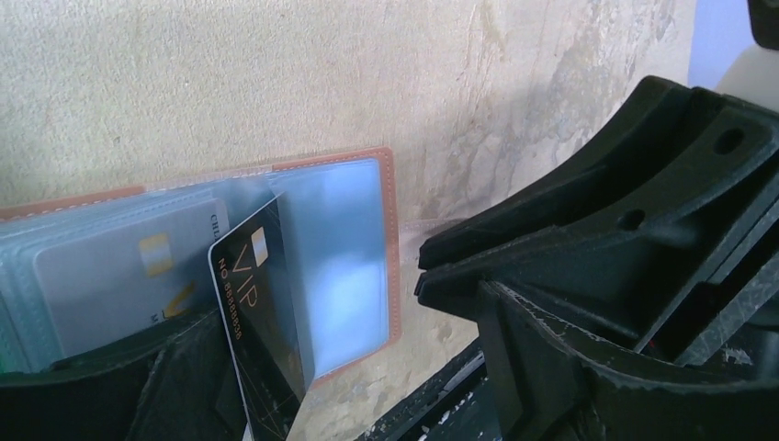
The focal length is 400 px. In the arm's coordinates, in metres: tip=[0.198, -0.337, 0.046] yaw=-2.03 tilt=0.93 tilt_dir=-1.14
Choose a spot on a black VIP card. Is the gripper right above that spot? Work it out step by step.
Black VIP card: at (247, 259)
Spot straight below the gripper: (328, 269)
Offset right in the image: about -0.042 m
Offset up in the image: about 0.016 m
Image right, in the arm's axes = (cos(yaw), sin(yaw)) = (cos(-2.03), sin(-2.03)) = (-0.443, -0.896)
Image up, in the arm's axes = (-sin(yaw), cos(yaw)) = (0.896, -0.443)
Move = offset right * image right + offset up * image up = -0.042 * (-0.443, -0.896) + 0.016 * (0.896, -0.443) = (0.033, 0.031) m
Target = tip + move = (0.198, -0.337) + (0.033, 0.031) = (0.231, -0.306) m
Distance to move = sqrt(0.033^2 + 0.031^2) = 0.045 m
Lined up (within 0.02 m)? 0.045 >= 0.02, so no
